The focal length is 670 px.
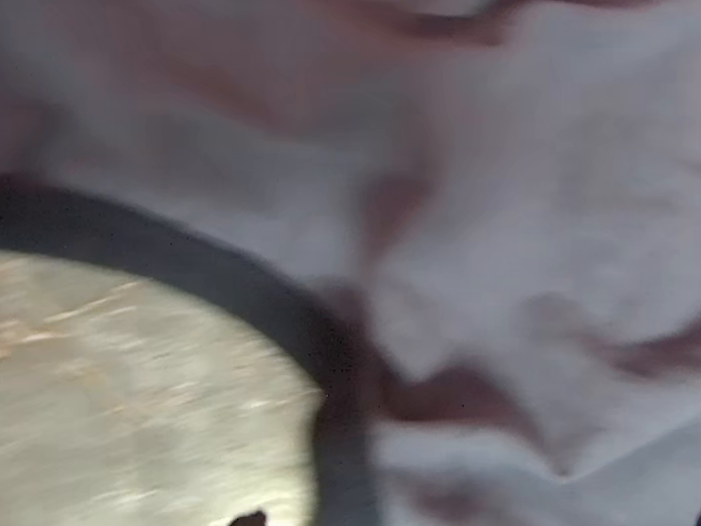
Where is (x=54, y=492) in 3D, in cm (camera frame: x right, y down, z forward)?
(-7.6, 5.6, 20.9)

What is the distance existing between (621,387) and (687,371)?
0.023 m

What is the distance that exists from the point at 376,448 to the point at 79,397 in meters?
0.082

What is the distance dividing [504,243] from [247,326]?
0.077 meters

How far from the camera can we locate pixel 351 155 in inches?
7.74

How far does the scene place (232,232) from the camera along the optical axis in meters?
0.200

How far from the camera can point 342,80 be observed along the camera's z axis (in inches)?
7.63

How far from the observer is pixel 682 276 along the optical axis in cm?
20.0

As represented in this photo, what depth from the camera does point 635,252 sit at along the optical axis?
7.82 inches

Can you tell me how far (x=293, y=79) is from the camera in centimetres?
19.4

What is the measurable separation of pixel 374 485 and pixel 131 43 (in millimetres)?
137

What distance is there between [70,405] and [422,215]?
106 millimetres

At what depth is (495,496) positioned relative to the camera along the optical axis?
0.209 metres

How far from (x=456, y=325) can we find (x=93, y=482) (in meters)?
0.106

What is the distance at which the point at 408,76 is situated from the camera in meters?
0.193

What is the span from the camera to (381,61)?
193 mm

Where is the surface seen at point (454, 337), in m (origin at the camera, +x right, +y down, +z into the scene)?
(0.033, 0.020, 0.203)

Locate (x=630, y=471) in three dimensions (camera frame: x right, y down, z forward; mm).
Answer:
(90, 62, 208)
